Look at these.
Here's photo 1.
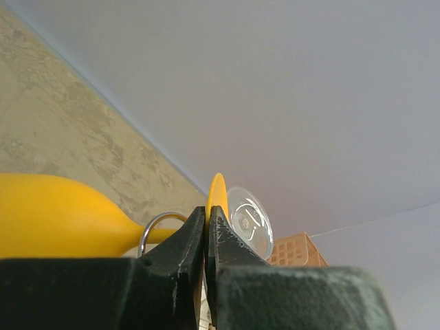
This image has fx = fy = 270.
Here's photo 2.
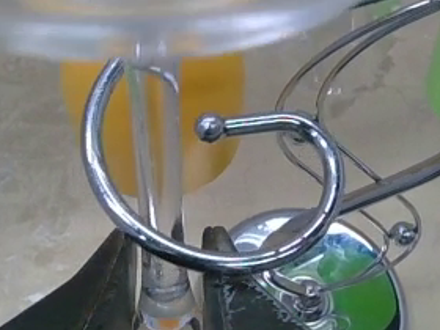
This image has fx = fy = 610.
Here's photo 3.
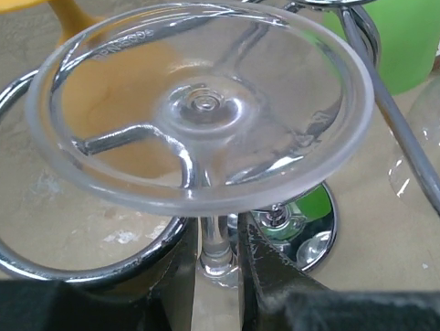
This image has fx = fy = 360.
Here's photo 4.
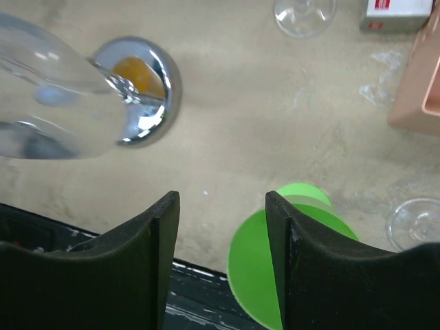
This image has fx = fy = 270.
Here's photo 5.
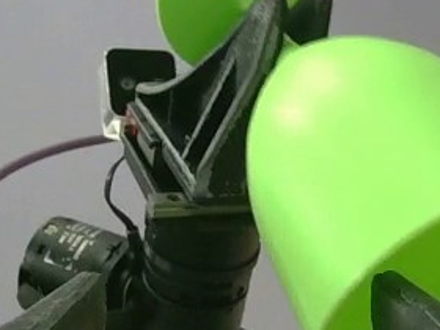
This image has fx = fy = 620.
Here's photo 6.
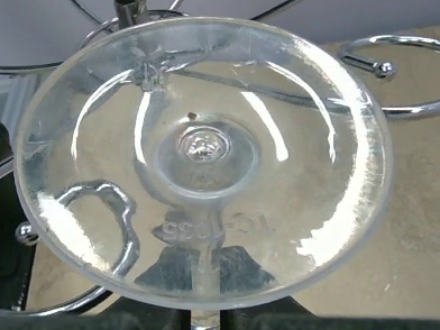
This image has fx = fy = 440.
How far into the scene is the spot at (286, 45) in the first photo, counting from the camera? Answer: 54.2 cm.
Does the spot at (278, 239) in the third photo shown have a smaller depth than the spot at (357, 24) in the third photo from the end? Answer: No.
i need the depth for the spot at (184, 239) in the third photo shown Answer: 10.9 cm.
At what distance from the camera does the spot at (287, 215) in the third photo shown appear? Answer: 38.0 cm.
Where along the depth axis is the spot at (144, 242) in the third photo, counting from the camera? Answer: 40.2 cm.
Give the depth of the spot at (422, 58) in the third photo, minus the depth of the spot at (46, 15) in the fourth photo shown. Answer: -18.8 cm.
